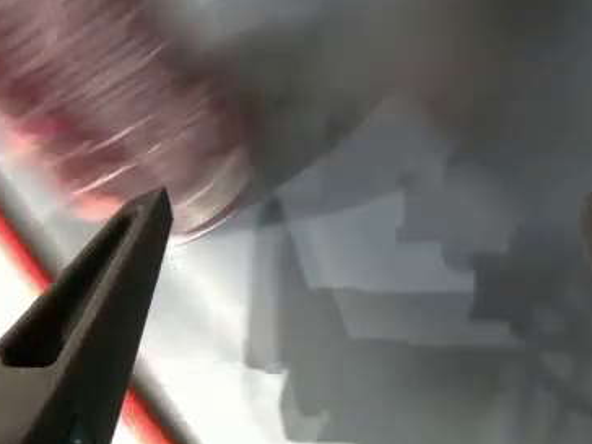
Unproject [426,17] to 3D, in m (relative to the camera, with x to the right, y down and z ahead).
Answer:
(0.058, -0.091, 0.232)

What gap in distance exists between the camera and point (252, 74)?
0.751 feet

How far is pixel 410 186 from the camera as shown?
0.705ft

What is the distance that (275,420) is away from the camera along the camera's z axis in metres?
0.20

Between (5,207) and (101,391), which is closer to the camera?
(101,391)

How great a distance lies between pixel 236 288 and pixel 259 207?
1.32 inches

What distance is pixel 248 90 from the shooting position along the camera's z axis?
8.94 inches

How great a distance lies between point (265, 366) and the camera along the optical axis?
20.0 cm

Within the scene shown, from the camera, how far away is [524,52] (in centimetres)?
22.5

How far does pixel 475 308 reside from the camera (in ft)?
0.66

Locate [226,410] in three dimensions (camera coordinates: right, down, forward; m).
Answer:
(-0.025, 0.069, 0.197)

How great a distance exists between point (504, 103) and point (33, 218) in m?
0.20

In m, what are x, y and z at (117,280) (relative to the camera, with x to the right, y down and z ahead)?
(-0.030, 0.010, 0.094)

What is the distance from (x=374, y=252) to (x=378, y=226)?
11mm

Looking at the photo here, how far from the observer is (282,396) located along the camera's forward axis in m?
0.20

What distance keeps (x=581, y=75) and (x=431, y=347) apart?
13.5 centimetres

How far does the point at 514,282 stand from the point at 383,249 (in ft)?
0.18

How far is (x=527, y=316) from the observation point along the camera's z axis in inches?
7.88

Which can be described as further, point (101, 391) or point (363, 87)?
point (363, 87)

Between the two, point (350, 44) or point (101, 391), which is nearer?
point (101, 391)
